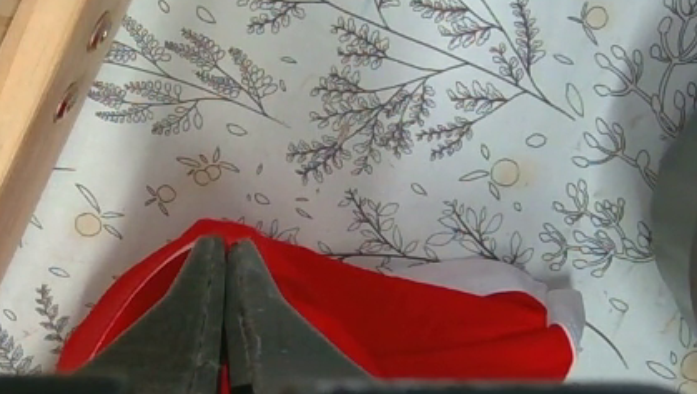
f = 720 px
Seen from the camera, pixel (x=69, y=24) lies at a depth of 16.4 cm.
Pixel (x=553, y=37) is more remote from the camera than pixel (x=258, y=366) by 15.4 cm.
Pixel (x=223, y=150) sits 22.7 cm from the camera.
Pixel (x=390, y=333) is at a depth of 21.0 cm.
The straight-line distance between pixel (x=258, y=366) and pixel (x=223, y=150) is 15.3 cm.
The picture puts pixel (x=326, y=225) at a depth of 23.6 cm.
In the real scene, pixel (x=553, y=37) and pixel (x=390, y=333) are separated by 10.5 cm, point to point.
